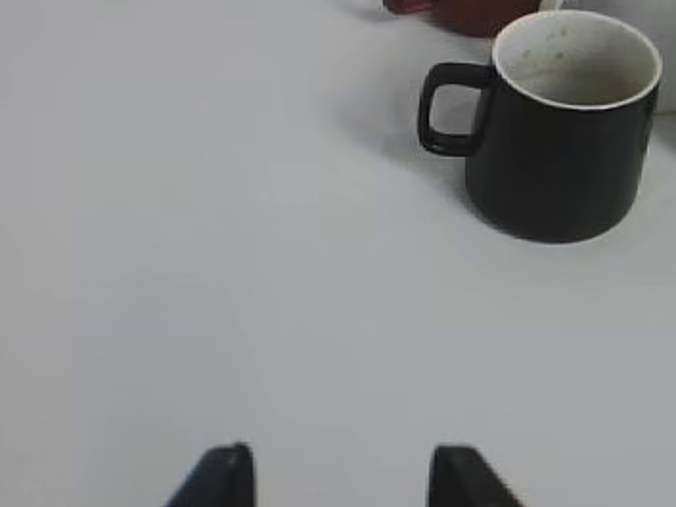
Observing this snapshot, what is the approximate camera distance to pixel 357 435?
402mm

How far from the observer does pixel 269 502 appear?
38.1 cm

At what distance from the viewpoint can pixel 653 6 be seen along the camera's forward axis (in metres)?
0.52

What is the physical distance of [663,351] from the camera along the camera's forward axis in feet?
1.44

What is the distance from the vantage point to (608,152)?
444mm

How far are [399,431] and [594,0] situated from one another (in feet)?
0.93

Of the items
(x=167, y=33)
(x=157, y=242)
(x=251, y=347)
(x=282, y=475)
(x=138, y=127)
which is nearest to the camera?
(x=282, y=475)

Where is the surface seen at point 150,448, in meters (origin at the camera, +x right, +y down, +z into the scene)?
(-0.079, 0.083, 0.397)

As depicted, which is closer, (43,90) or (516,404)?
(516,404)

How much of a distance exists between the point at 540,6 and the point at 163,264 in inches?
10.28

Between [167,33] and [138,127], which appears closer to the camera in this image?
[138,127]

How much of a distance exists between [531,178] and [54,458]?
0.25 m

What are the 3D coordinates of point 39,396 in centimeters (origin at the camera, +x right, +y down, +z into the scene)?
(-13.2, 6.4, 41.5)

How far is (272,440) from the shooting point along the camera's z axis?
0.40m

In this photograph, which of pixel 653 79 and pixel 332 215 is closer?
pixel 653 79

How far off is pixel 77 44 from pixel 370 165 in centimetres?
22.1

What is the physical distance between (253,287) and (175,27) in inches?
9.48

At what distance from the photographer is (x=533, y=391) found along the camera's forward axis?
16.54 inches

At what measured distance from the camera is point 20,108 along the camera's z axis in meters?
0.56

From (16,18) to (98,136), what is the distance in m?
0.15

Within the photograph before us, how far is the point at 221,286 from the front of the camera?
0.46 meters

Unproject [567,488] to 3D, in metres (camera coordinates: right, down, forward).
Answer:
(0.093, 0.096, 0.386)

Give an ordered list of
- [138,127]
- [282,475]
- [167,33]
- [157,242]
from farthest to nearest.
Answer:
1. [167,33]
2. [138,127]
3. [157,242]
4. [282,475]
